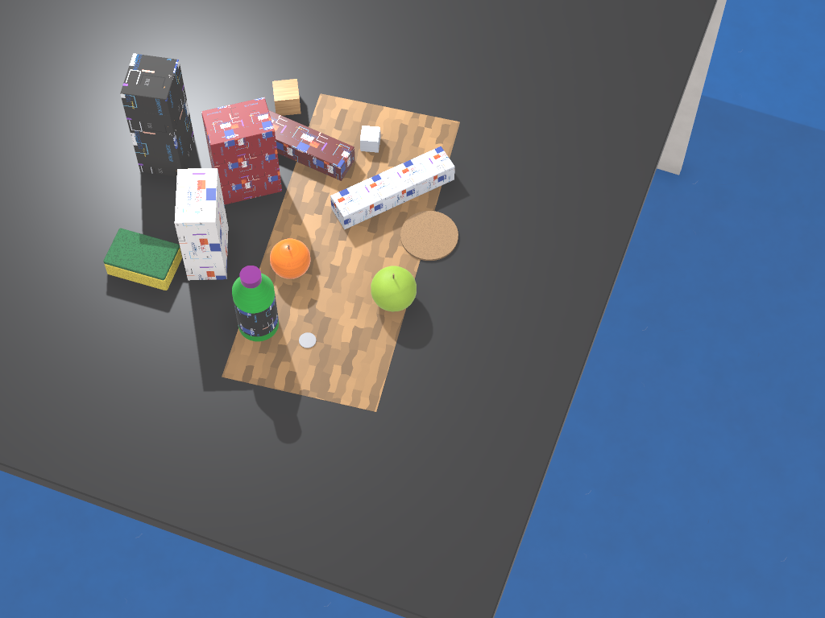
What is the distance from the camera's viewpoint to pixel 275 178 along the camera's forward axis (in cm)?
239.4

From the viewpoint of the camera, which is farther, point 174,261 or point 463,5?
point 463,5

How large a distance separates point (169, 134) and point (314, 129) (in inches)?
9.17

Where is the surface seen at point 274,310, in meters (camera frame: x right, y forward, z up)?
(-0.199, 2.256, -0.002)

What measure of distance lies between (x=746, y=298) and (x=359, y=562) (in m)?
1.22

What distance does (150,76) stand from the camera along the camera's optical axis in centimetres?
228.9

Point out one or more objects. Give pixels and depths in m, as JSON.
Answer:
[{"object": "block", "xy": [286, 96], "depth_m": 2.471}]

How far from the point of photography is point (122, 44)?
2572 mm

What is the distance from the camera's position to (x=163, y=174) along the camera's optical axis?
2441 mm

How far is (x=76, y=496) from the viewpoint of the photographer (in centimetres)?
219.6

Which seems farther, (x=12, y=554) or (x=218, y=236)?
(x=12, y=554)

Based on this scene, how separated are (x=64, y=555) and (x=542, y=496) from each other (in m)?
0.86

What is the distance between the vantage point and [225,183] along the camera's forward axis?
236.8 centimetres

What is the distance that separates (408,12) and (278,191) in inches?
16.24

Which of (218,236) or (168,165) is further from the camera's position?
(168,165)

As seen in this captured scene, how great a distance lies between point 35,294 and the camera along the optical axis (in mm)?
2337

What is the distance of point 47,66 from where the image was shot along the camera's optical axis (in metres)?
2.55

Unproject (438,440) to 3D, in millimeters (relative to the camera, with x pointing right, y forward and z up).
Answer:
(37, 2221, -186)
